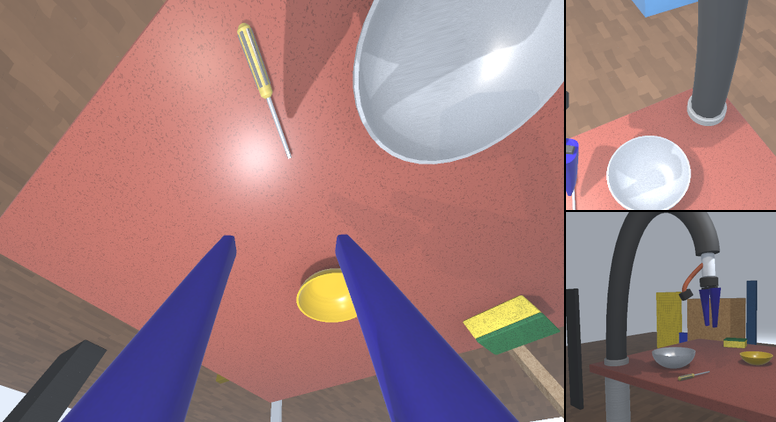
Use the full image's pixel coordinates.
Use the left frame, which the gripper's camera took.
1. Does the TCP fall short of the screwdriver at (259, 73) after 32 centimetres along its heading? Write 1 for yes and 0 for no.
0
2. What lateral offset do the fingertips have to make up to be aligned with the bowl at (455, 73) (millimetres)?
Right 154 millimetres
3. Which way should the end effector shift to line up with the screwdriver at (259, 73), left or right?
Left
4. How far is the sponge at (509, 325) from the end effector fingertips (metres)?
0.449 metres
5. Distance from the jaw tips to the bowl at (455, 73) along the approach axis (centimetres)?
13.9 centimetres
